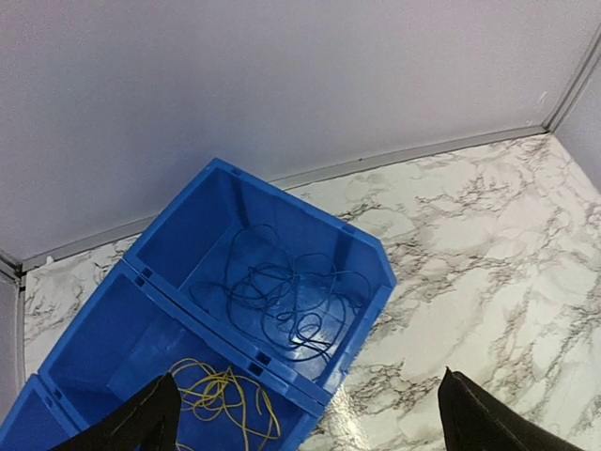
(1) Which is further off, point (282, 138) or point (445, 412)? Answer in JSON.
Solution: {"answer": "point (282, 138)"}
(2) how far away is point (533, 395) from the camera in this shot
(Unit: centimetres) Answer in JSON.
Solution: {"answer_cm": 30.2}
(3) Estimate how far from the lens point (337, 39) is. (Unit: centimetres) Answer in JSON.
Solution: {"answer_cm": 31.0}
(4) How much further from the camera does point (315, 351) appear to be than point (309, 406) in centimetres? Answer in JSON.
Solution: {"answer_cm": 10.0}
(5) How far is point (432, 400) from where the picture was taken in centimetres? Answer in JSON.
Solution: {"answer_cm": 31.1}
